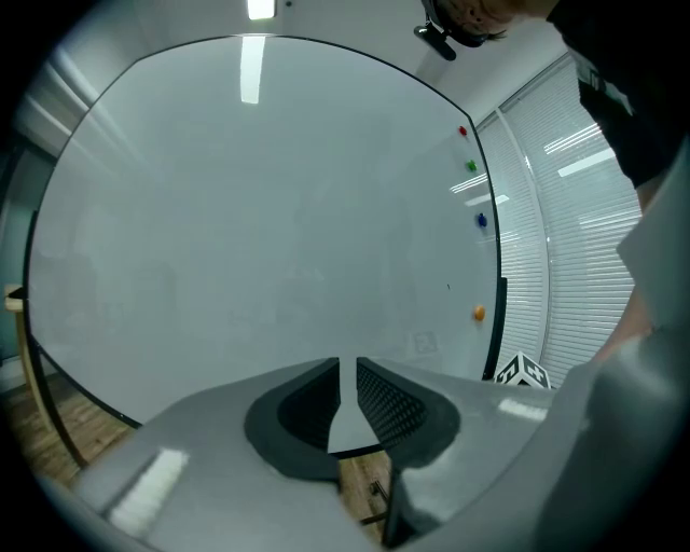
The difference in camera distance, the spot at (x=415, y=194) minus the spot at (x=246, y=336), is 7.2 cm.
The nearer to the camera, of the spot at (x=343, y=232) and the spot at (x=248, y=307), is the spot at (x=248, y=307).
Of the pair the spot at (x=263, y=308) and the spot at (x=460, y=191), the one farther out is the spot at (x=460, y=191).
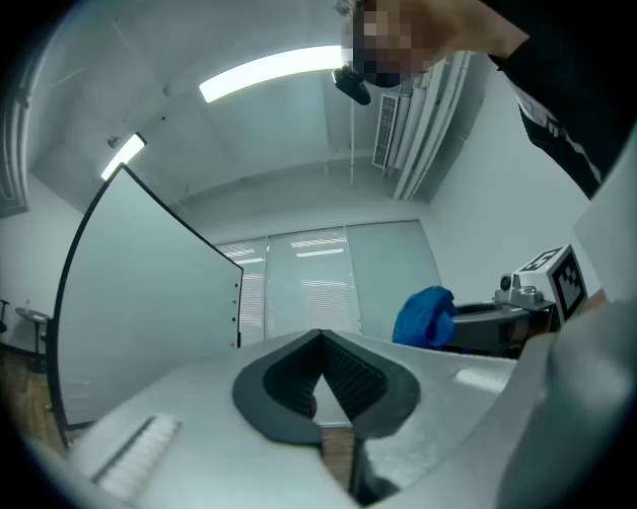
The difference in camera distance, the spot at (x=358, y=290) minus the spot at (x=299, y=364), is 161.9 cm.
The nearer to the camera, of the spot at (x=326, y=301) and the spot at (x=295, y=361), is the spot at (x=295, y=361).
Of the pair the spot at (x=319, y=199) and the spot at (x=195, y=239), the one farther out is the spot at (x=319, y=199).
